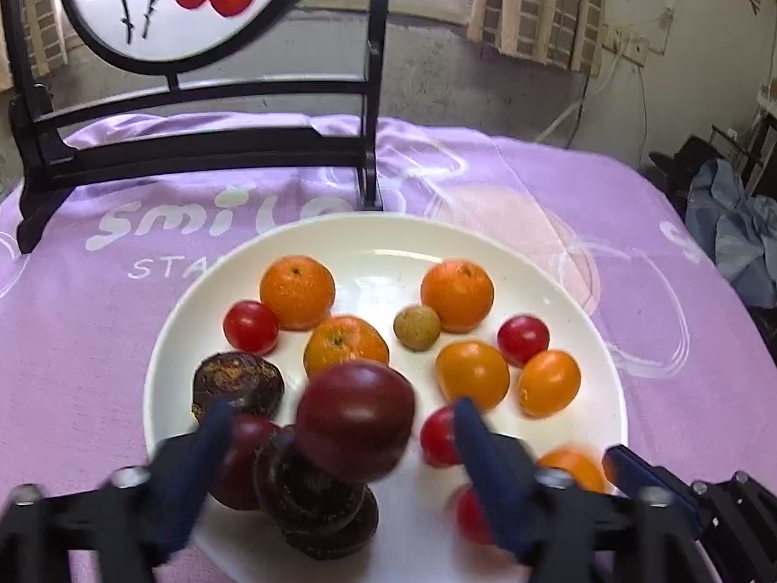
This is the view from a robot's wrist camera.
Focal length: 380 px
The dark red fruit at x=354, y=414 — how wide is it in reality in centimetres? Just the number.
3.2
Please tell me the depth of the dark red fruit at x=354, y=414 as seen from the camera. (in centimetres) Just the number.
9.6
Quick check: how far is the dark red tomato at x=251, y=324 from the white plate at x=420, y=582 in centimetres? Just the number.
15.3
Please tell me whether the white plate or the dark red tomato at x=251, y=324 is farther from the camera.
dark red tomato
